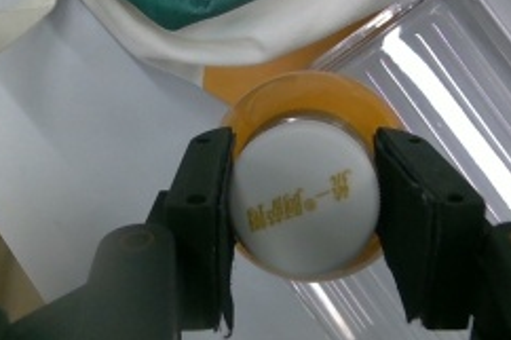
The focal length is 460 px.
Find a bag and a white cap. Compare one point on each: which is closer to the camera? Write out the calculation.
Bag: at (203, 1), depth ~ 17.3 cm
White cap: at (305, 186), depth ~ 8.7 cm
Comparison: 8.7 < 17.3
Answer: white cap
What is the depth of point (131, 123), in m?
0.268
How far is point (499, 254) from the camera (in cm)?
6.6
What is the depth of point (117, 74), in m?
0.268
